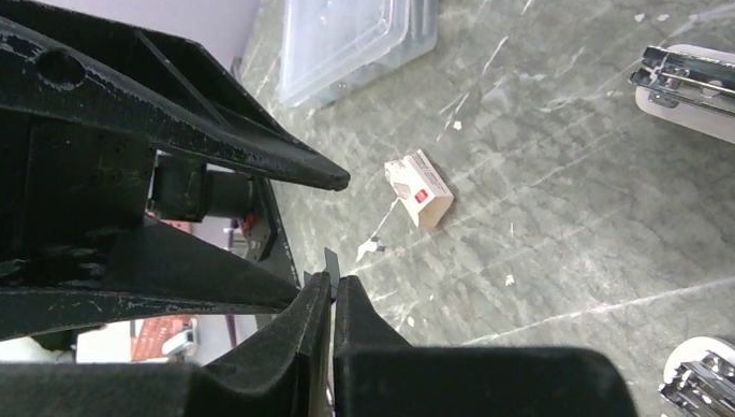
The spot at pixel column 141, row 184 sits 18 cm from the camera.
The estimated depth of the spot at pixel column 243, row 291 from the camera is 15 cm.
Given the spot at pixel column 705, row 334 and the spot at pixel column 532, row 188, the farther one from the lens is the spot at pixel column 532, row 188.
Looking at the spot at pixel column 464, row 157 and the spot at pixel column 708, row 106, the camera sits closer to the spot at pixel column 708, row 106.
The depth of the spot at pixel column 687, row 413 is 17 cm.
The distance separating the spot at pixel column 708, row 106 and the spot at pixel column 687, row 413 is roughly 12 cm.
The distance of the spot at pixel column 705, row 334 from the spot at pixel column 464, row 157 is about 17 cm.
